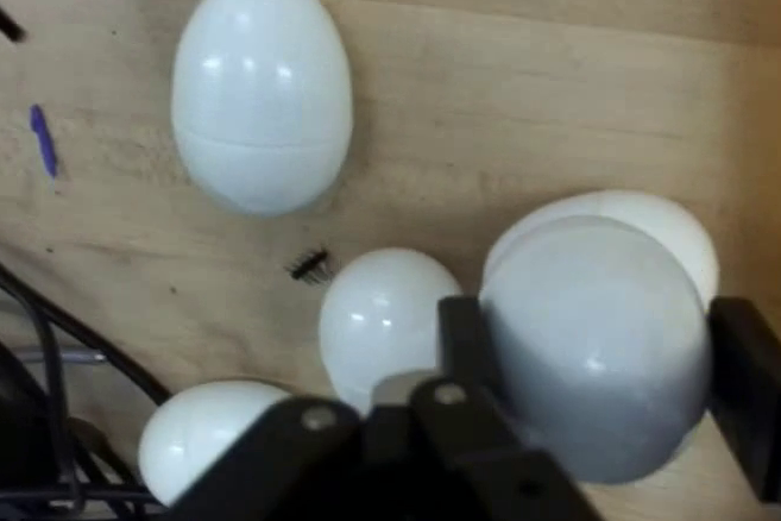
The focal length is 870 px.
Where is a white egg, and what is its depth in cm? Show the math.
Location: (263, 69)
Opposite edges: (174, 92), (351, 92)
Apparent size = 351 - 174 = 177 px
True size ≈ 4.3 cm
Distance = focal length × true size / apparent size = 870 × 4.3 / 177 = 21.1 cm
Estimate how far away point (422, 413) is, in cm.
12.0
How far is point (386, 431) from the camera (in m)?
0.124
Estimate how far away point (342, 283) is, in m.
0.249
